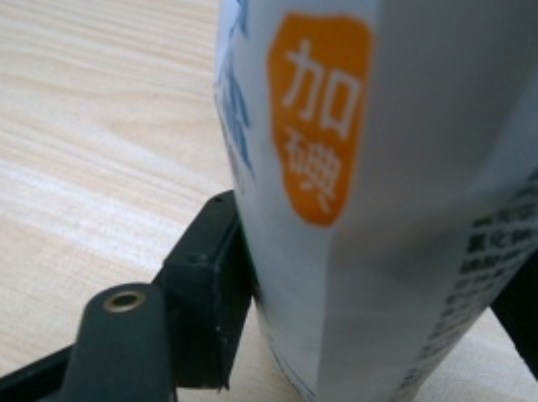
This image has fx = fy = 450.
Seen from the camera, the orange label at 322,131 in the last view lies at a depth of 41 mm.
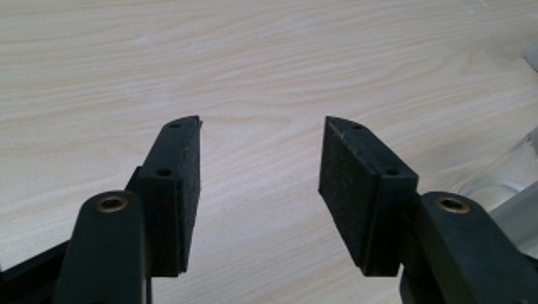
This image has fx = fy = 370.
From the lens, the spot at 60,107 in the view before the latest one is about 198 mm away.
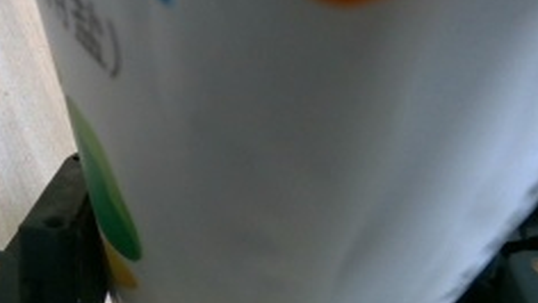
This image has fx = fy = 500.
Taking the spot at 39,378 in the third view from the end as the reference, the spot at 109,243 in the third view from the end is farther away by 88 mm.
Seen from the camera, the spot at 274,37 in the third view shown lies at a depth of 40 mm.
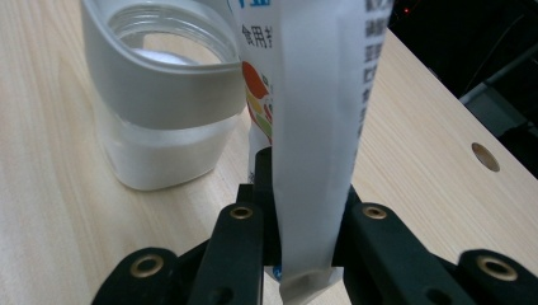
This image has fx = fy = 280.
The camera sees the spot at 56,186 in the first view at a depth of 172 mm.
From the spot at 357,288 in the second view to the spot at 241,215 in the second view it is 76 mm.
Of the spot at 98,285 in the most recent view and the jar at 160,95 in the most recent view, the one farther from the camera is the spot at 98,285 in the most recent view.
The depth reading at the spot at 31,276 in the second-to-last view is 67 mm.
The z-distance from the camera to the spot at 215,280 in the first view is 72 mm.
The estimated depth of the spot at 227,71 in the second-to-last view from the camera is 43 mm.
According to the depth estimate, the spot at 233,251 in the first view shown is 80 mm from the camera.
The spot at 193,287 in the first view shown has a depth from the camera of 72 mm.
